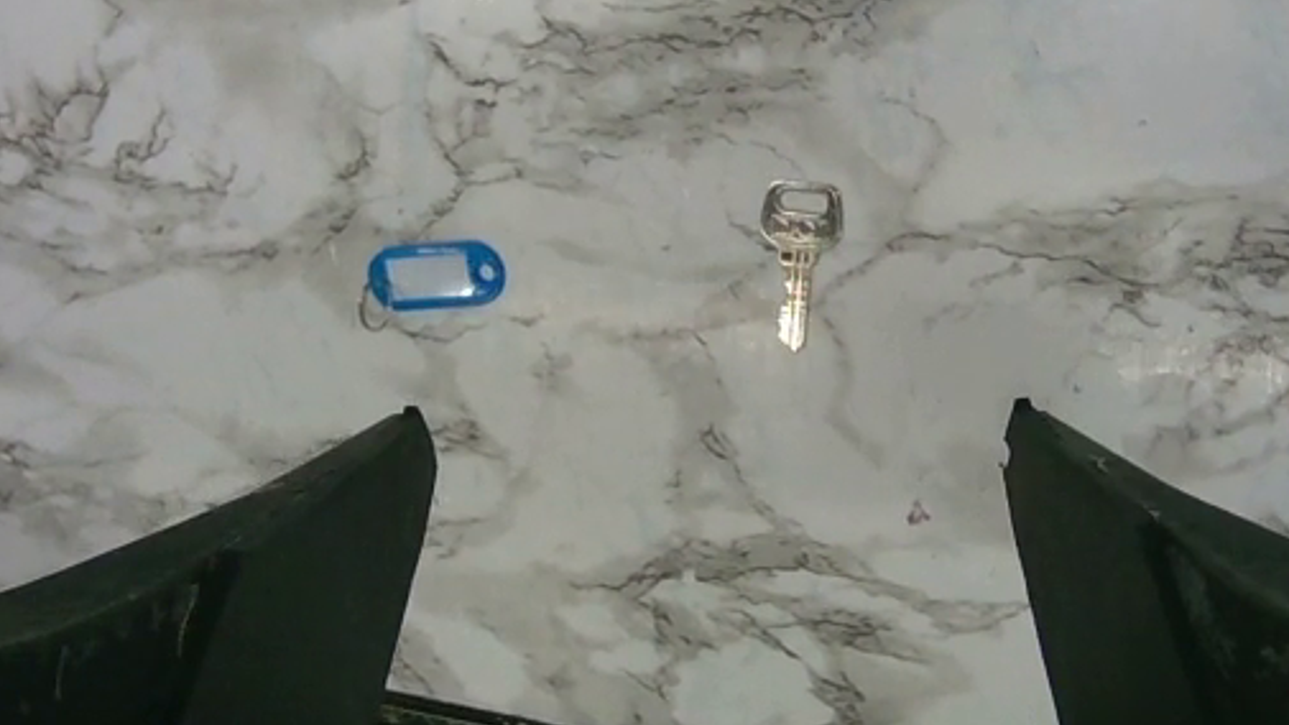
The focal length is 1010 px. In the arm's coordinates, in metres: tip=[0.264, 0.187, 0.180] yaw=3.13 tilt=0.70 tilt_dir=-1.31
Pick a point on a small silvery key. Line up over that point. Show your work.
Small silvery key: pixel (797, 210)
Going straight down, the gripper lands at: (860, 261)
Offset right in the image ≈ -0.019 m
Offset up in the image ≈ 0.016 m
Image right, in the arm's axes = (cos(yaw), sin(yaw)) = (cos(3.13), sin(3.13)) = (-1.000, 0.012)
Image up, in the arm's axes = (-sin(yaw), cos(yaw)) = (-0.012, -1.000)
Move = offset right · image right + offset up · image up = -0.019 · (-1.000, 0.012) + 0.016 · (-0.012, -1.000) = (0.019, -0.016) m
Target = tip + move = (0.264, 0.187) + (0.019, -0.016) = (0.283, 0.171) m
Distance to move = √(0.019² + (-0.016)²) = 0.025 m
Lined up before moving (within 0.02 m)? 0.025 ≥ 0.02, so no
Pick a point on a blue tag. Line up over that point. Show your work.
Blue tag: pixel (412, 274)
Going straight down, the gripper lands at: (860, 261)
Offset right in the image ≈ -0.152 m
Offset up in the image ≈ -0.007 m
Image right, in the arm's axes = (cos(yaw), sin(yaw)) = (cos(3.13), sin(3.13)) = (-1.000, 0.012)
Image up, in the arm's axes = (-sin(yaw), cos(yaw)) = (-0.012, -1.000)
Move = offset right · image right + offset up · image up = -0.152 · (-1.000, 0.012) + (-0.007) · (-0.012, -1.000) = (0.152, 0.005) m
Target = tip + move = (0.264, 0.187) + (0.152, 0.005) = (0.416, 0.192) m
Distance to move = √(0.152² + 0.005²) = 0.152 m
Lined up before moving (within 0.02 m)? 0.152 ≥ 0.02, so no
